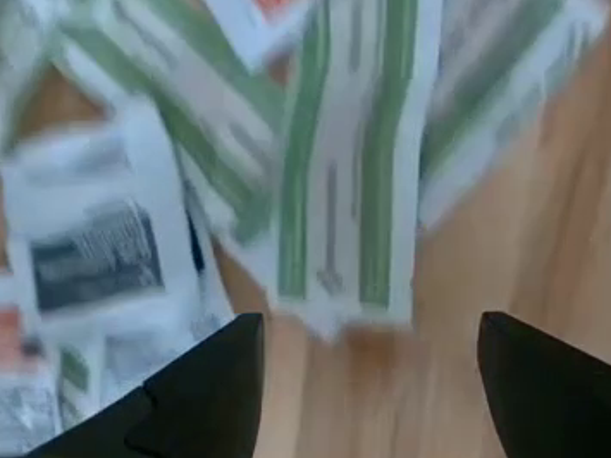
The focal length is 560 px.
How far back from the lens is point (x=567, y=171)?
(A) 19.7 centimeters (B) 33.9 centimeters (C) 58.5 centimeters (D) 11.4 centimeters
D
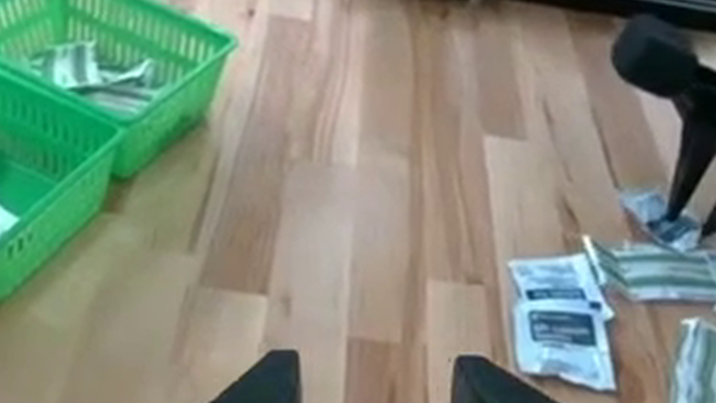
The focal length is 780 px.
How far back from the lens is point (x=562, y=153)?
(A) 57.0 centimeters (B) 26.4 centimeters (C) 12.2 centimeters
A
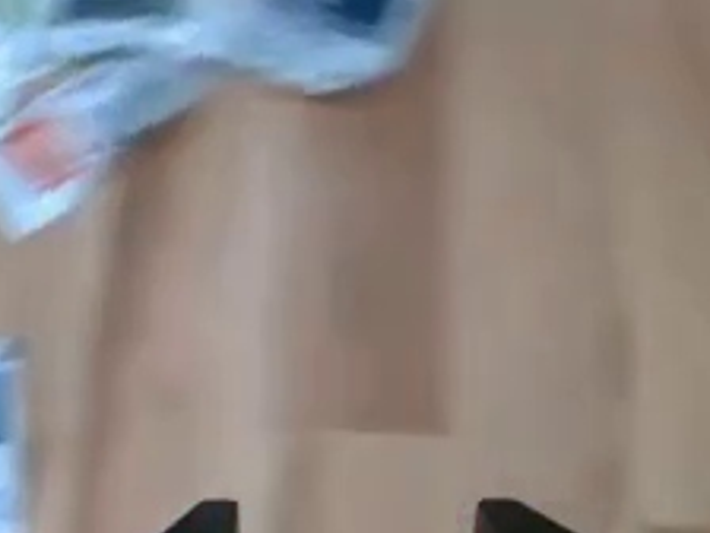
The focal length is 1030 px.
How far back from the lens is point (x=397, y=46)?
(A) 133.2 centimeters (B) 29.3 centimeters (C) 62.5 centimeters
B
